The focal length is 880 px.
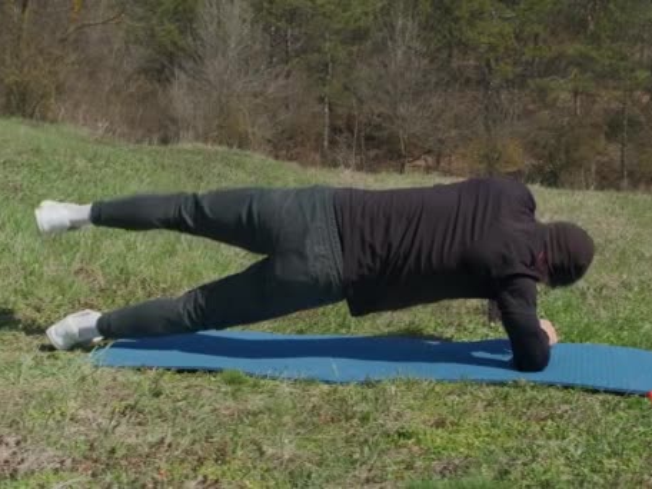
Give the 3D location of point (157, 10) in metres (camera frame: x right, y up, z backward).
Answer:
(-7.43, 10.34, -39.14)

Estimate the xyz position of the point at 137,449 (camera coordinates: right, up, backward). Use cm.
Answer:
(-70, -76, -328)

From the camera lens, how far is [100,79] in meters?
33.1

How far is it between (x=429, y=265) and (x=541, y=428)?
935 mm

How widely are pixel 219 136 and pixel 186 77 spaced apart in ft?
13.3

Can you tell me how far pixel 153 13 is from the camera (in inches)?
1544

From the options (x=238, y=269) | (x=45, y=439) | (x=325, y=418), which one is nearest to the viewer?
(x=45, y=439)

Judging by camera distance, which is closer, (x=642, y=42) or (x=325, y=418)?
(x=325, y=418)

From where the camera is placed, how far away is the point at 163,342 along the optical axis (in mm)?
4833

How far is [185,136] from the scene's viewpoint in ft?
102

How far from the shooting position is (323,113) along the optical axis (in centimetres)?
3907

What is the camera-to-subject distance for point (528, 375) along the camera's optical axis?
442cm

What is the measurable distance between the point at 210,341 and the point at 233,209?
3.19 feet

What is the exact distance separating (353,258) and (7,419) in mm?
1735

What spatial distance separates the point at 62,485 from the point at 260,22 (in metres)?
36.6

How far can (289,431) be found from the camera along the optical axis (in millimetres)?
3658

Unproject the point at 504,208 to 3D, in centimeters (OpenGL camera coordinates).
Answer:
(87, 18, -431)

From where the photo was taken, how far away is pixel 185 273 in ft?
22.1

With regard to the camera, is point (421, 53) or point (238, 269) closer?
point (238, 269)

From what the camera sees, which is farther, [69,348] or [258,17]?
[258,17]

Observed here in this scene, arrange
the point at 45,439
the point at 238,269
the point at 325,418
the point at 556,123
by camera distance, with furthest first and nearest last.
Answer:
the point at 556,123, the point at 238,269, the point at 325,418, the point at 45,439

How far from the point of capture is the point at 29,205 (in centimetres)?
778

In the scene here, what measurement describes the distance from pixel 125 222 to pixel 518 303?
1977mm
